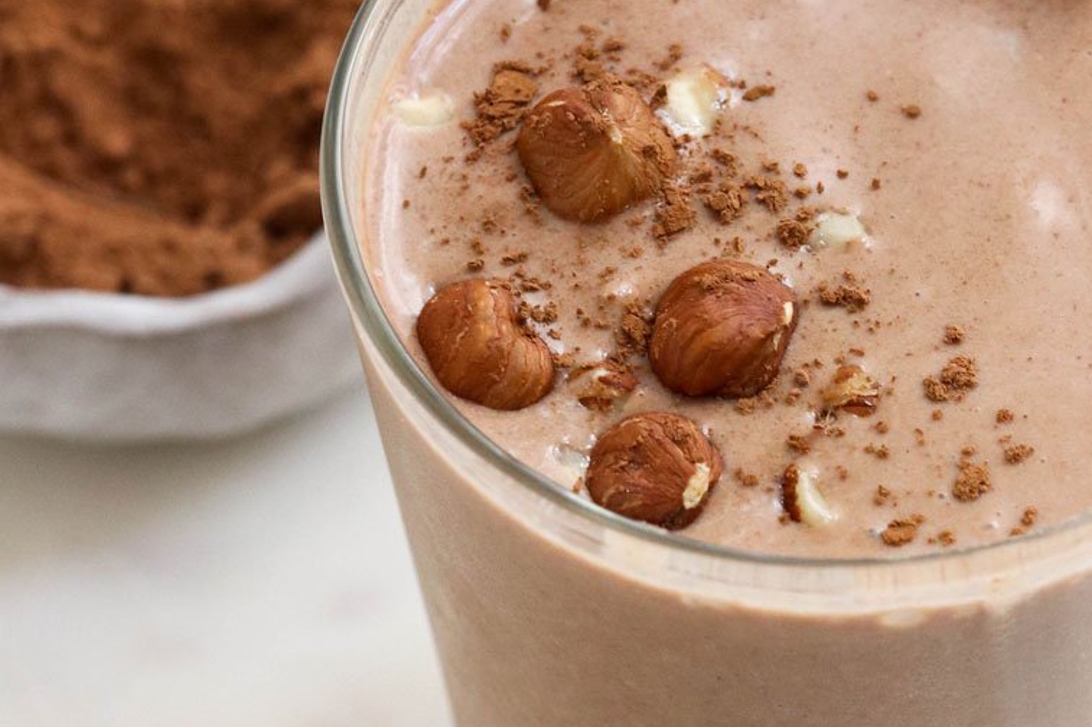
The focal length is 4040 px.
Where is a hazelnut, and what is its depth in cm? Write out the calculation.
Pixel: (595, 150)
Edges: (518, 144), (672, 156)
Size in pixels = √((672 − 518)² + (156 − 144)²) = 154 px
True size ≈ 1.3 cm
Depth = focal length × true size / size in pixels = 4040 × 1.3 / 154 = 34.1 cm
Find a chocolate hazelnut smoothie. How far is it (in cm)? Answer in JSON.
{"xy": [838, 413], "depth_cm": 33.8}
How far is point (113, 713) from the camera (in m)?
0.428
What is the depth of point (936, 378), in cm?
33.9
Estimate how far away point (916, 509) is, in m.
0.332
